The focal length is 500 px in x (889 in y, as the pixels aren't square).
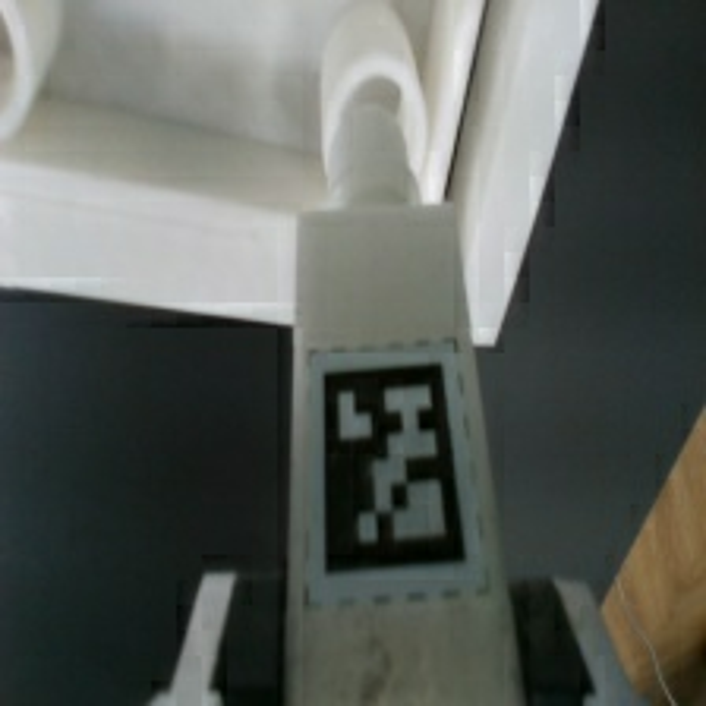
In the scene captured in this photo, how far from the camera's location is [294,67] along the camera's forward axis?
0.563 ft

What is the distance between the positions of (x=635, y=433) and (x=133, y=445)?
257 mm

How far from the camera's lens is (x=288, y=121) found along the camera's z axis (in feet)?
0.584

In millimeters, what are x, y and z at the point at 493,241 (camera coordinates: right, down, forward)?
(48, -21, 178)

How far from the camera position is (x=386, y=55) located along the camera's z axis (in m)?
0.150

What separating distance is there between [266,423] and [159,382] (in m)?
0.049

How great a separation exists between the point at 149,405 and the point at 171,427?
0.012 m

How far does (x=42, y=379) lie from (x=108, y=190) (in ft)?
0.291

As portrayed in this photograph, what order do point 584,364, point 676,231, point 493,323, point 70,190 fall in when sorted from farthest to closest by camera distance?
point 584,364 > point 676,231 > point 493,323 > point 70,190

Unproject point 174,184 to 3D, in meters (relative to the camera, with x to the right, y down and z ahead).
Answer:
(-0.060, -0.030, 0.162)

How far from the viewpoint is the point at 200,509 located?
256 millimetres

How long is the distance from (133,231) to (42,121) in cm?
3.5

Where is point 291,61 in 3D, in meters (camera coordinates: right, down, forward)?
(-0.023, -0.055, 0.171)

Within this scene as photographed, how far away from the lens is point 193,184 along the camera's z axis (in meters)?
0.165

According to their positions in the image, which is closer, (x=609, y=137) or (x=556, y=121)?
(x=556, y=121)

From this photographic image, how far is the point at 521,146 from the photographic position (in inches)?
6.51

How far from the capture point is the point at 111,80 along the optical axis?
0.548ft

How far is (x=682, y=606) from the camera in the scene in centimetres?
155.8

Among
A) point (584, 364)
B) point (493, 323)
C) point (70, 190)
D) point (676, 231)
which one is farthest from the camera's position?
point (584, 364)

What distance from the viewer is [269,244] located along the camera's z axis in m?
0.167

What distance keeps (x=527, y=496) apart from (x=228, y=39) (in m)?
0.209

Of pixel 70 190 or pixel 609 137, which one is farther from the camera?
pixel 609 137

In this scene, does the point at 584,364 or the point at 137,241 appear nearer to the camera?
the point at 137,241
